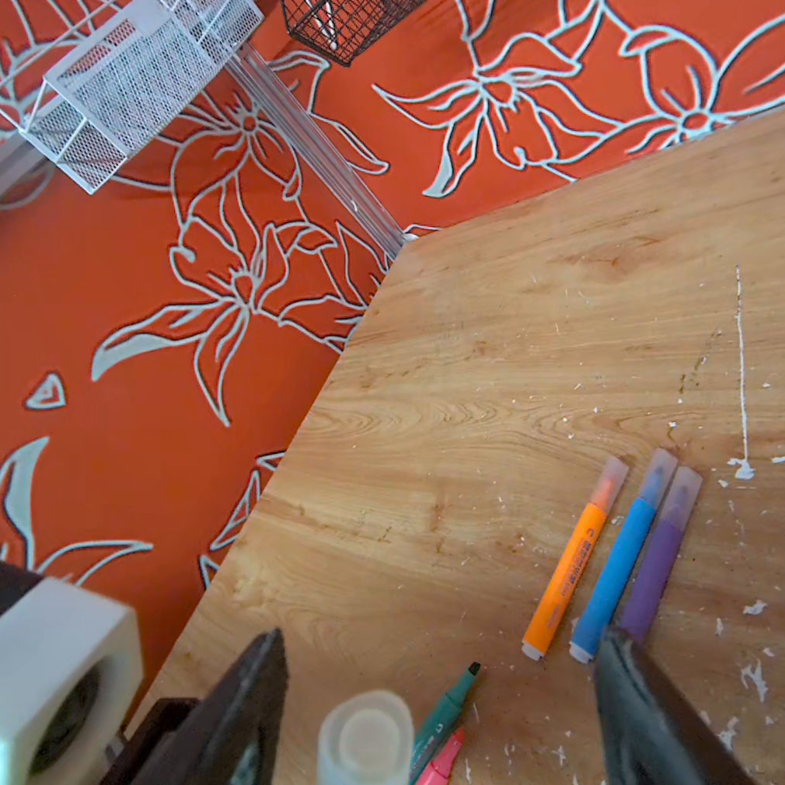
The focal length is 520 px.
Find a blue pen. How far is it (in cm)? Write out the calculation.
Position in the image: (654, 487)
Edge pixels: (577, 659), (670, 453)
Size in pixels = sqrt((670 - 577)^2 + (659 - 453)^2) = 226 px
True size: about 13.4 cm
Distance from the camera = focal length * true size / size in pixels = 520 * 13.4 / 226 = 30.8 cm
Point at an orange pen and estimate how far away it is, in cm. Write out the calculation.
Position in the image: (586, 533)
Edge pixels: (529, 657), (620, 461)
Size in pixels = sqrt((620 - 529)^2 + (657 - 461)^2) = 216 px
True size: about 13.4 cm
Distance from the camera = focal length * true size / size in pixels = 520 * 13.4 / 216 = 32.3 cm
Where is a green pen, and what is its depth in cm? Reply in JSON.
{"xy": [441, 720], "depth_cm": 33.3}
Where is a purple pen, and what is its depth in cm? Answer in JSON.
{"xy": [658, 559], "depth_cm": 30.8}
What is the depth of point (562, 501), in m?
0.39
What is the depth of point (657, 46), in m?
0.53
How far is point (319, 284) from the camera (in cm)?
82.5
